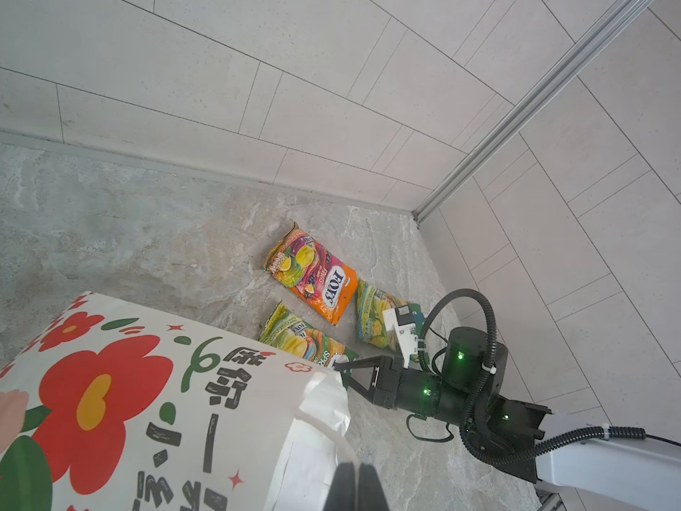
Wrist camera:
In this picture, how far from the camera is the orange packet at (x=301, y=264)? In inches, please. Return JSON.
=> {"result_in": 22.1}
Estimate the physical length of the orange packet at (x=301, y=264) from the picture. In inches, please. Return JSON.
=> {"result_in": 6.6}
